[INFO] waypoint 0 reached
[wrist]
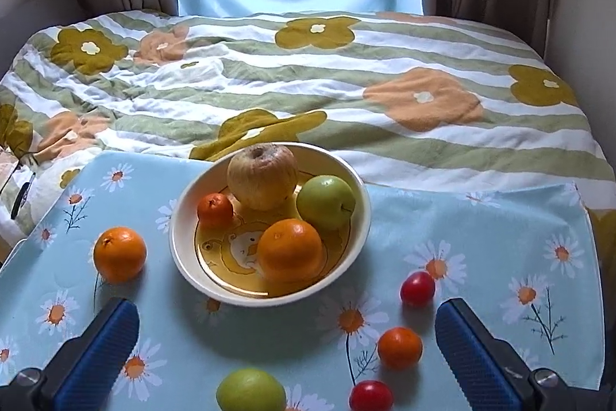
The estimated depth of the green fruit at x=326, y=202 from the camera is 31.9 centimeters.
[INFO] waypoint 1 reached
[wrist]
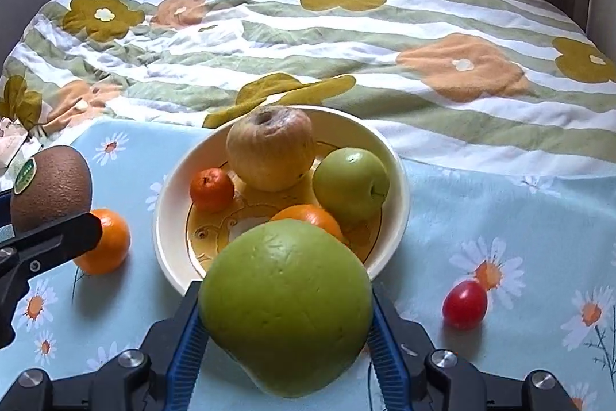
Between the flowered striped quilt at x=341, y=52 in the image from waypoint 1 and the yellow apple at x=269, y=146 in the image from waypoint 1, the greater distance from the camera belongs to the flowered striped quilt.
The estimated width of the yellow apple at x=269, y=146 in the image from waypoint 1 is 7.1 centimeters.
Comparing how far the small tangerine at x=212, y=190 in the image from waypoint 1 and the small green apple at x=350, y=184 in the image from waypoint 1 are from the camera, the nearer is the small green apple.
